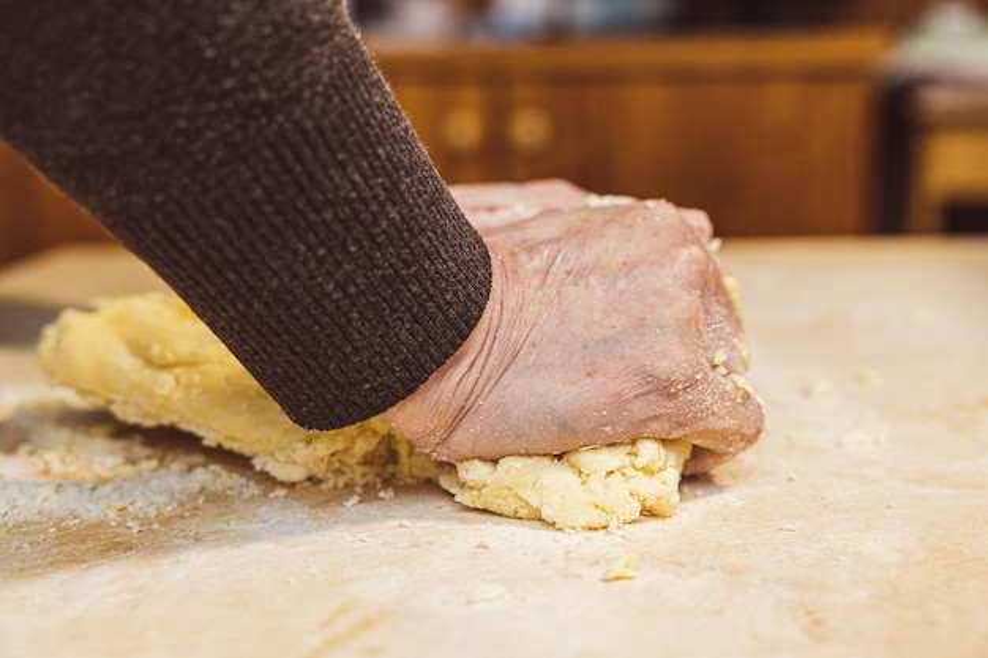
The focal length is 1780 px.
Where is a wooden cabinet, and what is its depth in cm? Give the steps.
Location: (663, 120)
Edge pixels: (398, 97), (871, 139)
Size in pixels = √((871 − 398)² + (139 − 97)²) = 475 px
Actual size ≈ 60.0 cm
Distance = focal length × actual size ÷ size in pixels = 1780 × 60.0 ÷ 475 = 224.8 cm
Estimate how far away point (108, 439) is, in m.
1.163
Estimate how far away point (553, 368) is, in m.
1.012
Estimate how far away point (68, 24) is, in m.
0.863
